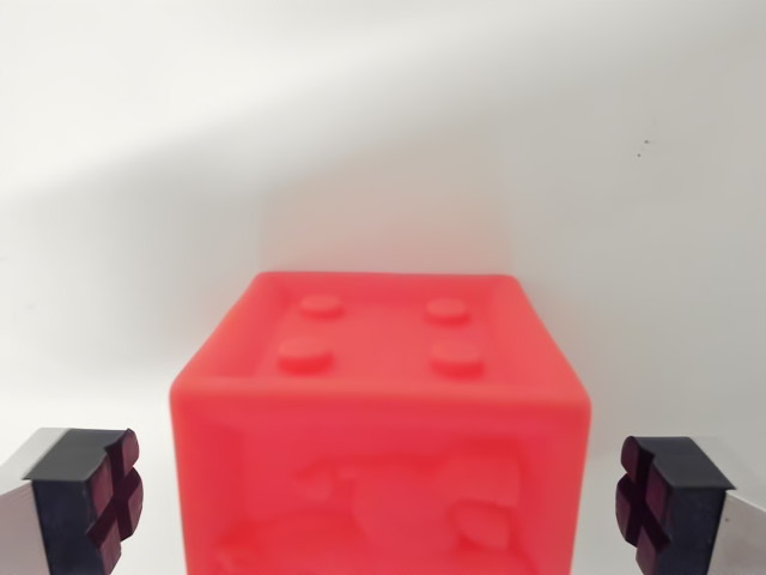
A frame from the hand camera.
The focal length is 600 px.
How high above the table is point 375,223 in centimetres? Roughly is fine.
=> 0
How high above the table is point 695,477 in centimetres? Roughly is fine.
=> 4
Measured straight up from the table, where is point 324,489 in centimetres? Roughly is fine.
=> 5
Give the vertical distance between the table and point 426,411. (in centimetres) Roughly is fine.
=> 5
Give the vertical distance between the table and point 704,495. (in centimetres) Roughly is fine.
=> 5
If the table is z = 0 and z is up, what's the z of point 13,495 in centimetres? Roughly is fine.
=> 5
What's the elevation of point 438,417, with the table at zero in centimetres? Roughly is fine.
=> 5
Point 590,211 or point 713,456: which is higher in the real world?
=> point 713,456
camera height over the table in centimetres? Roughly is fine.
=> 12
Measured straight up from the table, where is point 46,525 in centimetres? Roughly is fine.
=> 5
